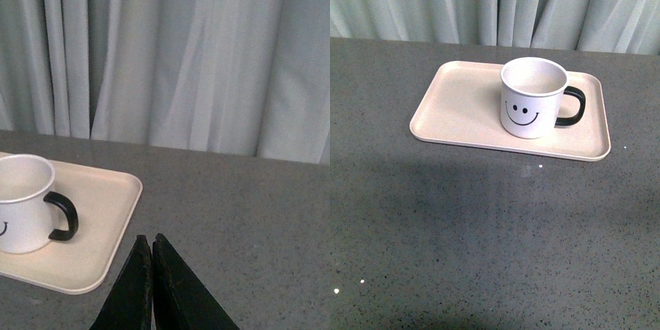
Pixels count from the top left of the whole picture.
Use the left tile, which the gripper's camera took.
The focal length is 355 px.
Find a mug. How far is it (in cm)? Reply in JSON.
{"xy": [11, 204], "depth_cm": 36.4}
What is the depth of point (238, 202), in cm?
50.0
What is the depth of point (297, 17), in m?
0.466
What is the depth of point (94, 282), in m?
0.383
